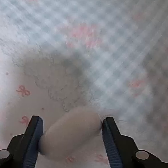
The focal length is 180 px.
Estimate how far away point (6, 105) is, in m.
0.184
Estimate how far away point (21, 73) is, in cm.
19.7
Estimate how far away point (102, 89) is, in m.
0.203
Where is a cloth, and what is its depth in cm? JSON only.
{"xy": [44, 14], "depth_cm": 22.6}
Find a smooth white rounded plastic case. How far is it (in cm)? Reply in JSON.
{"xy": [70, 132], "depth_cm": 10.3}
